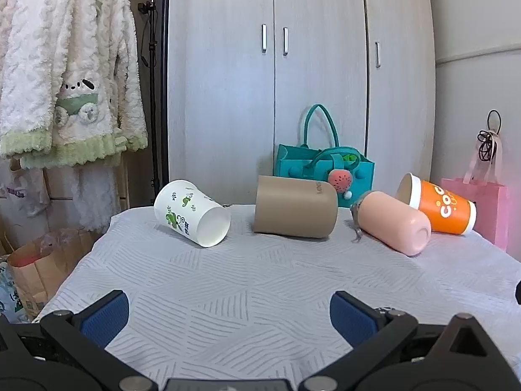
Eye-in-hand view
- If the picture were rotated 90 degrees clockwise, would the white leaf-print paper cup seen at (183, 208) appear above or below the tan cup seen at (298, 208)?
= above
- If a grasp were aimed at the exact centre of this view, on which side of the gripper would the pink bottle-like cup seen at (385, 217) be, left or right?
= right
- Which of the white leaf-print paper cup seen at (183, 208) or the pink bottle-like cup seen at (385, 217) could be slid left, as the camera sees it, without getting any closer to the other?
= the white leaf-print paper cup
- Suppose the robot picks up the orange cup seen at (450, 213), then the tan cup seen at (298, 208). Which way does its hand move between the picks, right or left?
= left
